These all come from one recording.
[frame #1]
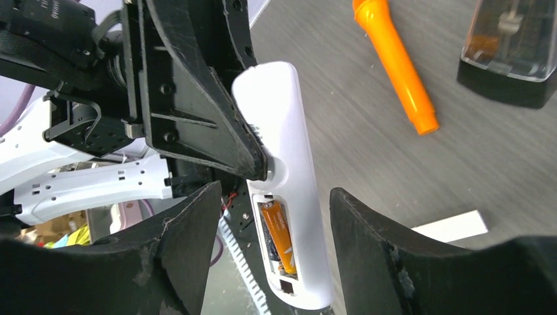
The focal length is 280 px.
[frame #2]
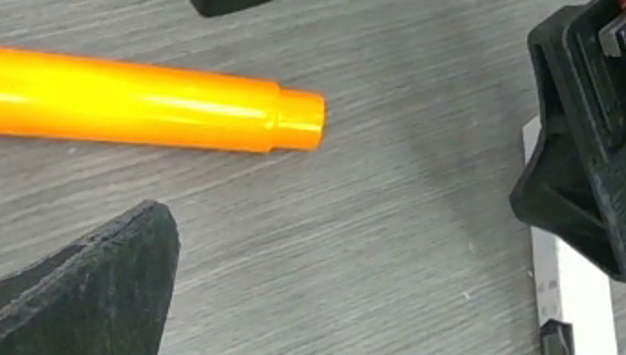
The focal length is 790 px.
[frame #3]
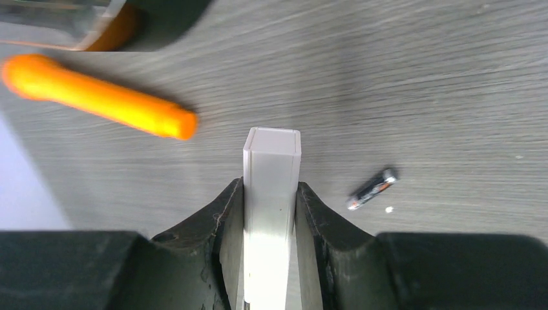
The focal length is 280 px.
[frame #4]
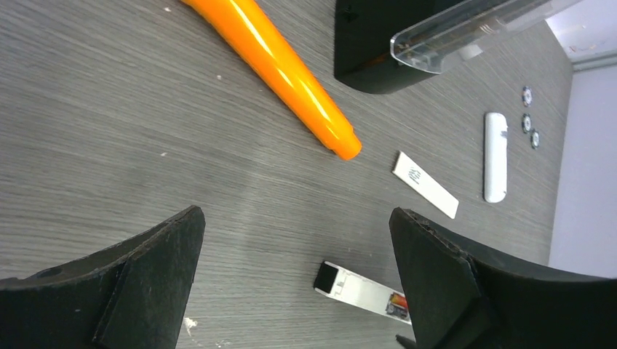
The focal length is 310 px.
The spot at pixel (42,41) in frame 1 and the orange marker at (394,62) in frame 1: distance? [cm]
36.9
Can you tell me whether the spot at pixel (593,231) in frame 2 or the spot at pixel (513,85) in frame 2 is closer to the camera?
spot at pixel (593,231) in frame 2
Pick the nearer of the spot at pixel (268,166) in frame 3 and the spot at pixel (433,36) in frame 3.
spot at pixel (268,166) in frame 3
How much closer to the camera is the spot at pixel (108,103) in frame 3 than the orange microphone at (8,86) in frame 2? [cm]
6.6
